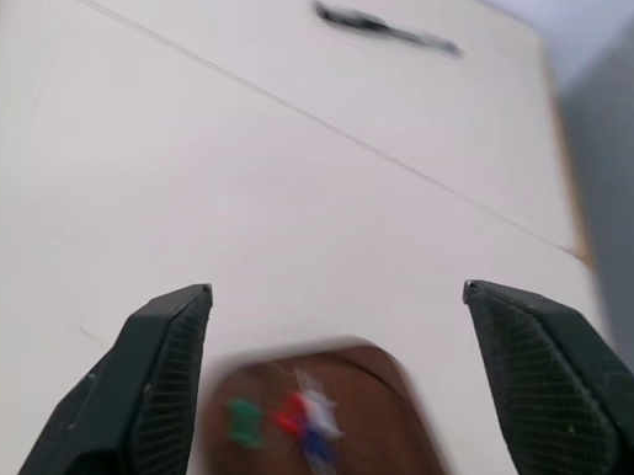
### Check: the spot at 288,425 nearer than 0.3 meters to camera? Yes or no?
yes

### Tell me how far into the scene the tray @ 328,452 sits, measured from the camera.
around 0.178 meters

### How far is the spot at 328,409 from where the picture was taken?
around 0.188 meters

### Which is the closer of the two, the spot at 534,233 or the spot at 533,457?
the spot at 533,457

